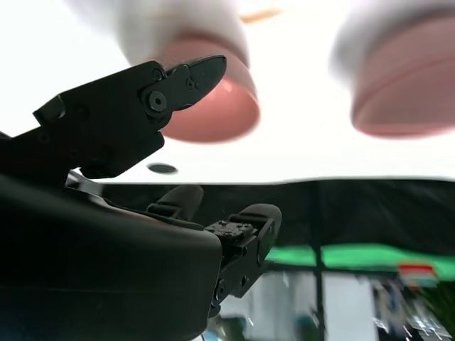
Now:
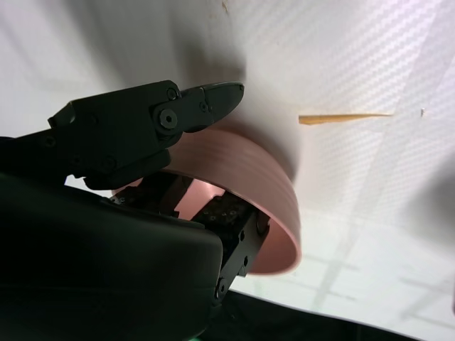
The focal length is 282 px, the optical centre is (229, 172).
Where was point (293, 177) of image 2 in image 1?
[245, 66]
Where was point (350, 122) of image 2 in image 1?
[275, 15]
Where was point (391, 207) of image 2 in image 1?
[315, 73]
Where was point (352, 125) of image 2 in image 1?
[277, 17]
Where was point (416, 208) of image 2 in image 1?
[331, 70]
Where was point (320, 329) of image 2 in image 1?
[292, 201]
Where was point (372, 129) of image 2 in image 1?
[290, 17]
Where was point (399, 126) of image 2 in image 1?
[306, 12]
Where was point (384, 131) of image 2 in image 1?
[298, 17]
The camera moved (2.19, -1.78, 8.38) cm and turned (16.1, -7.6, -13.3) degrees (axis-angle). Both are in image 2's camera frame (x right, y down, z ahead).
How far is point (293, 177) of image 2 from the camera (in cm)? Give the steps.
Same point in image 1: (245, 66)
Lens distortion: small
Corrected for the turn = (245, 66) rotated by (-16.1, 7.6, 13.3) degrees = (295, 158)
Shift in y = 158 - 177 = -19 px
Pixels from centre = 158 - 172 = -14 px
Depth = (focal length · move down - pixels from centre · move ahead) / shift = (282 · (-1.78) - (-14) · 8.38) / (-19) = (-501.96 - (-117.32)) / (-19) = -384.64 / (-19) = 20.2 cm
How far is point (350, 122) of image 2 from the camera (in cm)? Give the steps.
Same point in image 1: (275, 15)
Lens distortion: small
Corrected for the turn = (275, 15) rotated by (-16.1, 7.6, 13.3) degrees = (332, 120)
Shift in x = 332 - 350 = -18 px
Pixels from centre = 332 - 229 = 103 px
Depth = (focal length · move right - pixels from centre · move ahead) / shift = (282 · 2.19 - 103 · 8.38) / (-18) = (617.58 - 863.14) / (-18) = -245.56 / (-18) = 13.6 cm
